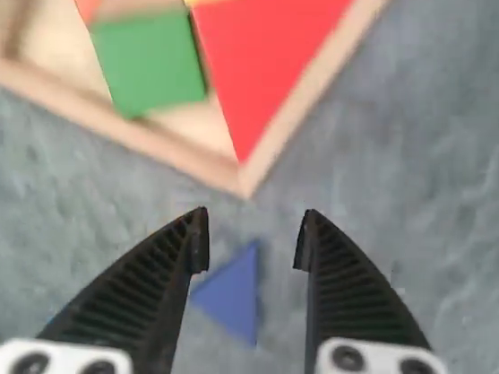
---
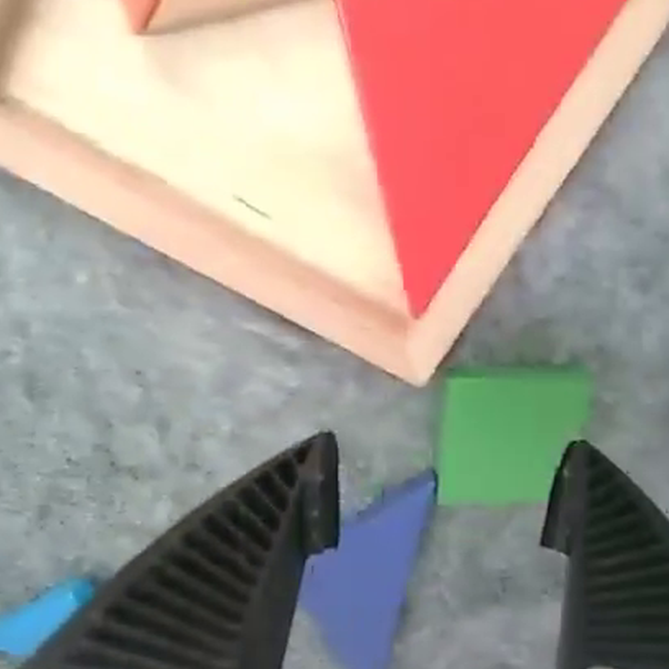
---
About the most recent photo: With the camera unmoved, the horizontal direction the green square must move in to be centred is left.
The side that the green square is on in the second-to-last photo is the left.
